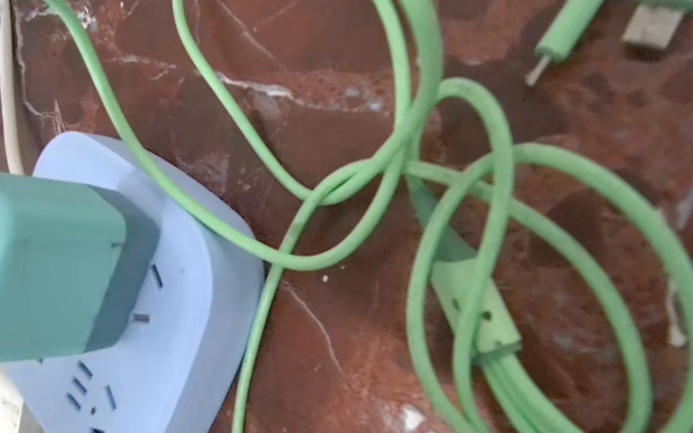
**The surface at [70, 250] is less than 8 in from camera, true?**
Yes

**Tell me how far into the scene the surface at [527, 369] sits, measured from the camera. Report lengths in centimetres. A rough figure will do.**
12 cm or so.

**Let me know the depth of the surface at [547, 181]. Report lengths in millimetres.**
It's 125 mm away.

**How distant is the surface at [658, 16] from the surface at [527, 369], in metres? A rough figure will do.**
~0.07 m

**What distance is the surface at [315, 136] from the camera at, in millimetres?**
About 151 mm from the camera.

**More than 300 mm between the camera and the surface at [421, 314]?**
No

